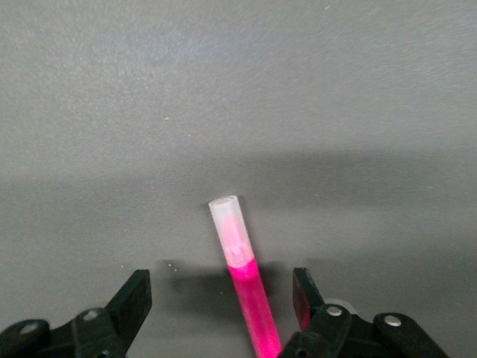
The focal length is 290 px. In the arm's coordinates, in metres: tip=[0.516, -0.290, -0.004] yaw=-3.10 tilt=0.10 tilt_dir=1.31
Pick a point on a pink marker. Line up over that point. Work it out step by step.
Pink marker: at (244, 268)
Going straight down, the gripper lands at: (223, 288)
Gap right in the image ≈ 0.013 m
Gap up in the image ≈ 0.017 m
Image right, in the arm's axes = (cos(yaw), sin(yaw)) = (cos(-3.10), sin(-3.10)) = (-0.999, -0.042)
Image up, in the arm's axes = (-sin(yaw), cos(yaw)) = (0.042, -0.999)
Move = gap right · image right + gap up · image up = 0.013 · (-0.999, -0.042) + 0.017 · (0.042, -0.999) = (-0.012, -0.018) m
New position = tip + move = (0.516, -0.290) + (-0.012, -0.018) = (0.504, -0.308) m
Length of the move = √((-0.012)² + (-0.018)²) = 0.022 m
Lined up to begin with (within 0.02 m)? 0.022 ≥ 0.02, so no
